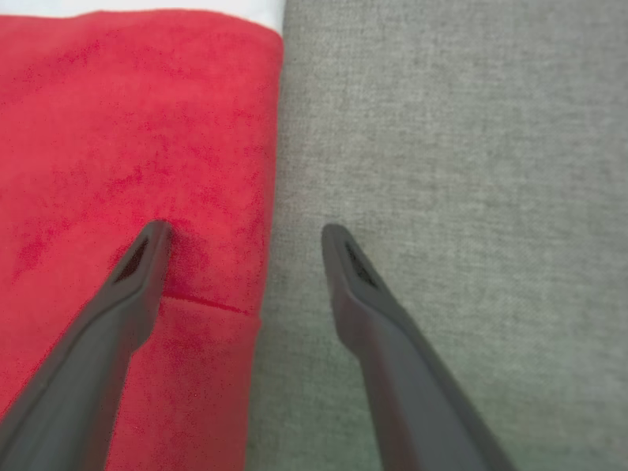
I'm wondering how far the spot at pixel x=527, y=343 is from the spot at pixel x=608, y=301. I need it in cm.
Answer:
Straight line: 2.3 cm.
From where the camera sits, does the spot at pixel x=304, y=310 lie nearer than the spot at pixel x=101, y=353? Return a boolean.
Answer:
false
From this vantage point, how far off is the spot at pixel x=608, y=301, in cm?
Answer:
It's about 11.2 cm away.
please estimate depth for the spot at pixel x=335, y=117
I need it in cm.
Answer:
Somewhere near 12.2 cm.
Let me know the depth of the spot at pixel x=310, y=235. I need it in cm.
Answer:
Maybe 11.8 cm.
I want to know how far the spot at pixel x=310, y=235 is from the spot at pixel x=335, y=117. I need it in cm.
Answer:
~3.8 cm
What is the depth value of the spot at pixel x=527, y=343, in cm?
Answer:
Roughly 11.2 cm from the viewpoint.
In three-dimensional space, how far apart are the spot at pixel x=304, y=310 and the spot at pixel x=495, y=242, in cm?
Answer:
Close to 5.6 cm.
